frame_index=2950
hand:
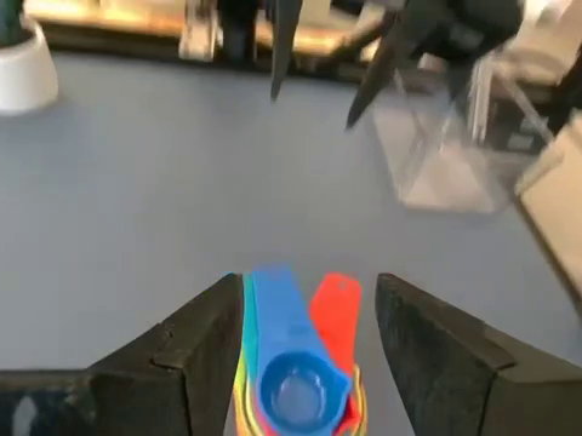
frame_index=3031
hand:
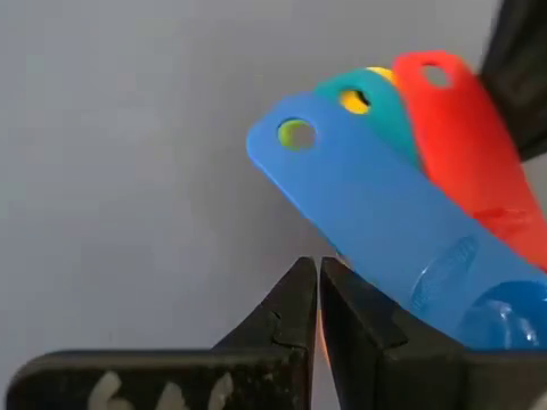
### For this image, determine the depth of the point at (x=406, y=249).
Roughly 9.5 cm.

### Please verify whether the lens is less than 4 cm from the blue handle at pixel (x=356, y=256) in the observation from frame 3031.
No.

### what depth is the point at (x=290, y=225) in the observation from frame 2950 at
I'd estimate 40.9 cm.

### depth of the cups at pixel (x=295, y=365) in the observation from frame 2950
Around 24.5 cm.

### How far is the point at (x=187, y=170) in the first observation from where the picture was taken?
It's 43.5 cm away.

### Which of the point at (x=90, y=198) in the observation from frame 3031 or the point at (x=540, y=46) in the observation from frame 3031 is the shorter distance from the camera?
I'd say the point at (x=540, y=46) in the observation from frame 3031.

